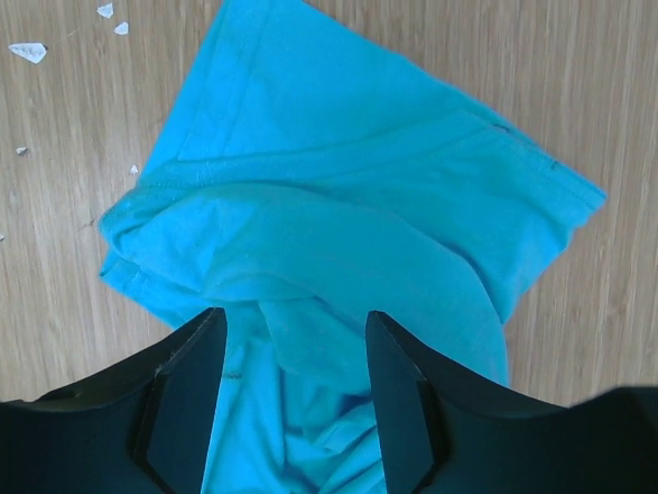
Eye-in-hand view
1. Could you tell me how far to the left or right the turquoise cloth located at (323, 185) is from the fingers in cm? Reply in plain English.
To line the gripper up with the turquoise cloth, it needs to move 1.4 centimeters right.
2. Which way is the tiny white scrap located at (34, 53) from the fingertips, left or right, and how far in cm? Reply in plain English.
The left/right displacement of the tiny white scrap located at (34, 53) relative to the tool tip is 12.6 centimeters left.
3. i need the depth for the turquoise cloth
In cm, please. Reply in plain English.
The distance from the camera to the turquoise cloth is 22.2 centimeters.
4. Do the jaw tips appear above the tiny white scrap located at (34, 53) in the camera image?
No.
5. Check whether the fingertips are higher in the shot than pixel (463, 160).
No.
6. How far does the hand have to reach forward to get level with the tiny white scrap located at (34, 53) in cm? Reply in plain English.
Along where the gripper points, the separation between its tips and the tiny white scrap located at (34, 53) is 13.0 centimeters.
